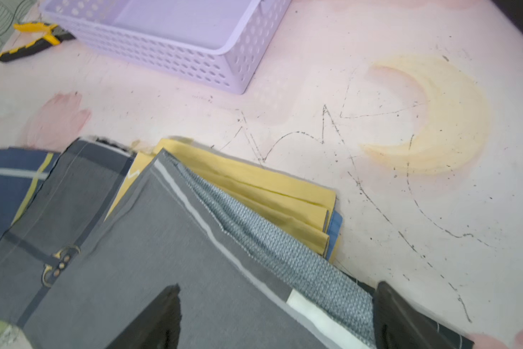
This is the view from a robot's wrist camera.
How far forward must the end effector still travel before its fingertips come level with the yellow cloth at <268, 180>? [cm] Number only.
16.7
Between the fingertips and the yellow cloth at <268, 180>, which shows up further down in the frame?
the fingertips
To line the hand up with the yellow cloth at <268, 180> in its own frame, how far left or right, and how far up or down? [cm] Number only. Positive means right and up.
-0.7, -5.0
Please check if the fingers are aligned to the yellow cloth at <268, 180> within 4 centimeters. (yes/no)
no
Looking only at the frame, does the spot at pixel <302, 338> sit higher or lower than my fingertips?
lower
